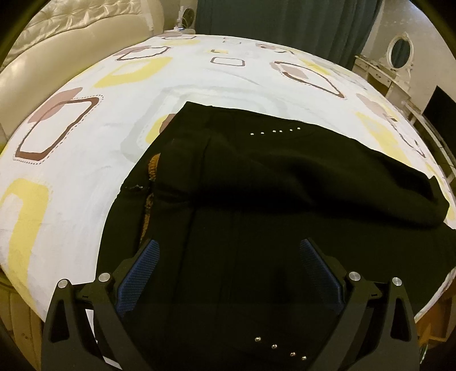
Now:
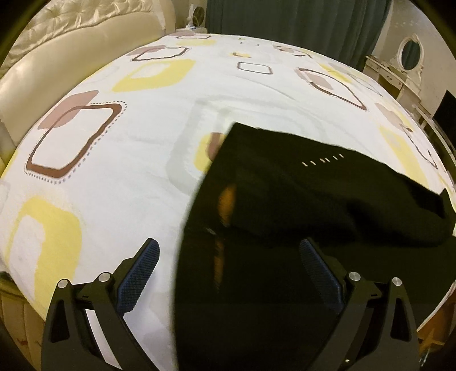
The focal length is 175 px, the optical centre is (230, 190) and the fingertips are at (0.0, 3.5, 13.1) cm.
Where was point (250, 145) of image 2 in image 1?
[197, 120]
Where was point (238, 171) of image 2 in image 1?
[174, 138]
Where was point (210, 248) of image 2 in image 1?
[140, 206]
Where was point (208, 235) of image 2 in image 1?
[139, 193]
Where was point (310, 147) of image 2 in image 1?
[264, 121]
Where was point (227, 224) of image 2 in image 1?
[155, 182]
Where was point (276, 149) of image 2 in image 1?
[224, 122]
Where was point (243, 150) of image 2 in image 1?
[188, 123]
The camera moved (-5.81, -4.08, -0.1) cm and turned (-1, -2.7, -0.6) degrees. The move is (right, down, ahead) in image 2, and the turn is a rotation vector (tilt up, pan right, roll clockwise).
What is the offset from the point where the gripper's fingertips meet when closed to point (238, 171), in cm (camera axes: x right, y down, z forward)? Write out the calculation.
Same point in image 1: (174, 138)
Lens distortion: small
With the camera's turn undone = (174, 138) rotated by (1, 2.7, 0.6) degrees = (183, 135)
Disparity in x = 183 - 238 = -55 px
Pixels from centre = 183 - 230 = -47 px
Depth = (focal length × move right - pixels from centre × move ahead) / disparity = (175 × (-5.81) - (-47) × (-0.1)) / (-55) = (-1016.75 - 4.7) / (-55) = -1021.45 / (-55) = 18.6 cm
Right of the camera = (x - centre x) × depth / focal length = (238 - 230) × 18.6 / 175 = 0.9 cm
Down from the camera = (y - centre y) × depth / focal length = (171 - 190) × 18.6 / 175 = -2.0 cm
From the fingertips = (right, down, depth) - fingertips = (0.9, -2.0, 18.6) - (0.0, 3.5, 13.1) = (0.9, -5.5, 5.5) cm
Between the fingers? no
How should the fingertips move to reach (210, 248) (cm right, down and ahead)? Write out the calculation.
Same point in image 1: (140, 206)
Lens distortion: too large to triangulate
Depth by eye ≈ 15.0 cm
Right of the camera ≈ -1.8 cm
Down from the camera ≈ 5.2 cm
From the fingertips = (right, down, depth) - fingertips = (-1.8, 5.2, 15.0) - (0.0, 3.5, 13.1) = (-1.8, 1.7, 1.9) cm
Between the fingers? no
